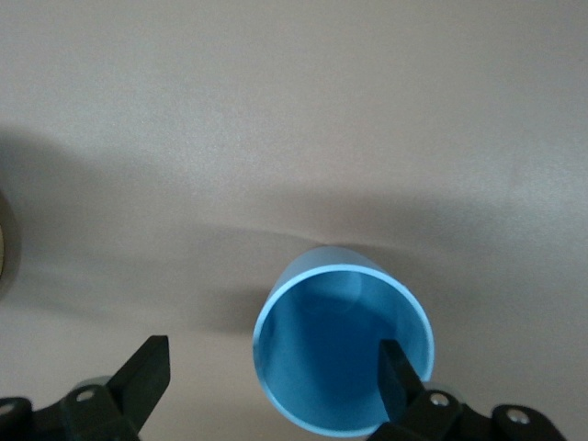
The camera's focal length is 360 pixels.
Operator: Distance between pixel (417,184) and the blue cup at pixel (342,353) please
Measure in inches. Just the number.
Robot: 4.8
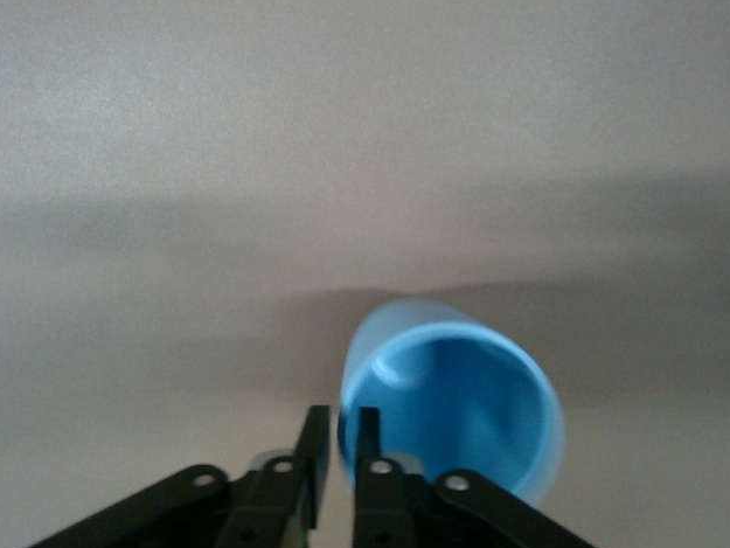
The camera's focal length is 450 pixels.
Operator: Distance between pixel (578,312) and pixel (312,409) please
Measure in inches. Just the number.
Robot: 6.6
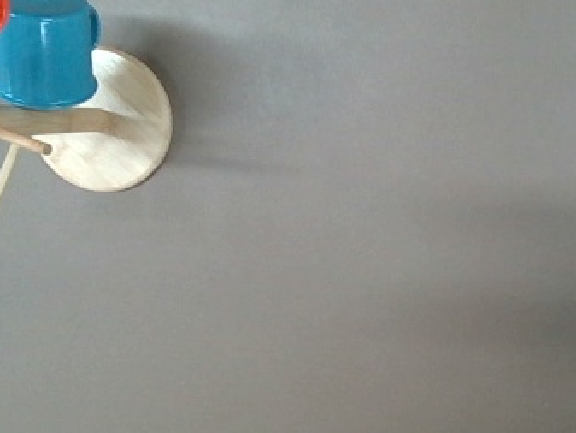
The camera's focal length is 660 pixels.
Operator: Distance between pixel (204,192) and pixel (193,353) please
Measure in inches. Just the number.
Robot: 6.3
